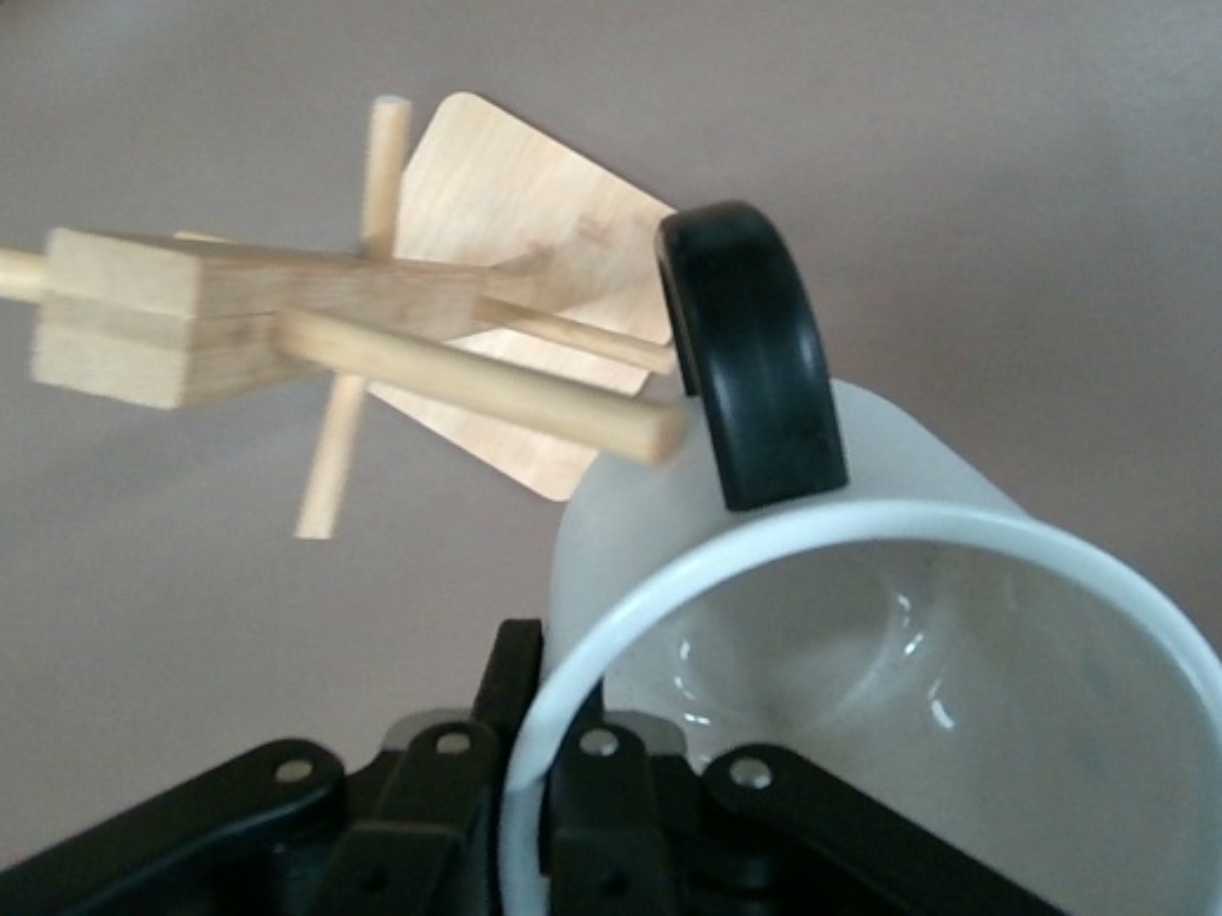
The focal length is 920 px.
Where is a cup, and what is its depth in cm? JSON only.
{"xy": [893, 627], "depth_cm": 20.3}
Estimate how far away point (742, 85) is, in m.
0.460
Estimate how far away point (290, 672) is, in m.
0.504
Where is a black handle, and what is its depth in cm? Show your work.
Pixel: (735, 297)
Edges: (715, 206), (785, 497)
Size in pixels = sqrt((785 - 715)**2 + (497 - 206)**2) = 299 px
Real size ~ 4.1 cm
Depth = focal length * real size / size in pixels = 920 * 4.1 / 299 = 12.6 cm
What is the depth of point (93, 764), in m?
0.519
